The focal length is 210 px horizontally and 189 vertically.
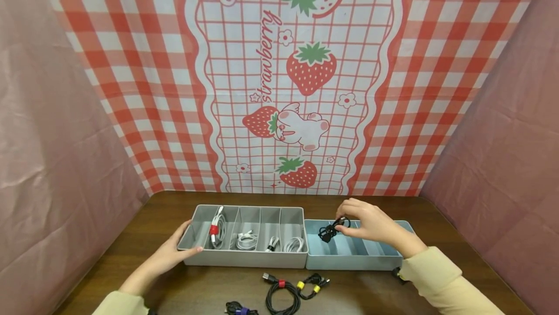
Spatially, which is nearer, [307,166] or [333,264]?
[333,264]

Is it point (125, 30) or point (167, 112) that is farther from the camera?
point (167, 112)

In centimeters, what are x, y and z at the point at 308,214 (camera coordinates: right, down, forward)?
(11.3, 21.5, 71.4)

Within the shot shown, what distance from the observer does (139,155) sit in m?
0.66

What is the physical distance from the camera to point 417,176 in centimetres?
73.7

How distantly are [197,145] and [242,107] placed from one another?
199mm

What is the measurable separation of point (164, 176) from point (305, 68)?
59.8 centimetres

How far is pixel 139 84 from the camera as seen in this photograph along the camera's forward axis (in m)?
0.54

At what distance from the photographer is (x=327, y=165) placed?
0.71 metres

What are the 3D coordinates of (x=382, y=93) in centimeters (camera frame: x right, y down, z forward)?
(28.0, -18.2, 55.2)

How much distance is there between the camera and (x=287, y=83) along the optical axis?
54.8 centimetres

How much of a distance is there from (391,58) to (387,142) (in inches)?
10.27

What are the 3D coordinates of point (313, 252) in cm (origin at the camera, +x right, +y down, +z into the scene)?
(10.5, 28.6, 57.6)

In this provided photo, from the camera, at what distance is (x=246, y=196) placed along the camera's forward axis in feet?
2.59

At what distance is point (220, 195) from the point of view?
808mm

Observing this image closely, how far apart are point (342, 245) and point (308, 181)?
0.25 metres

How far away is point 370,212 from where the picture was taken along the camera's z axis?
1.378 feet

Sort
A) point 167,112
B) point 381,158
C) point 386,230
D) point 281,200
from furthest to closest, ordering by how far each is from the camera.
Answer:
point 281,200
point 381,158
point 167,112
point 386,230

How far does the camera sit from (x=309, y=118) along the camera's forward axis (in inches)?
24.03

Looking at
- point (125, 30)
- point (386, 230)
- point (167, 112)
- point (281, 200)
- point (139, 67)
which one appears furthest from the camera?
point (281, 200)

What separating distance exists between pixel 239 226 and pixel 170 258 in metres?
0.22

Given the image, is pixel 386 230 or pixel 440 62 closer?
pixel 386 230

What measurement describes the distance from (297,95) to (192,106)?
0.28 meters
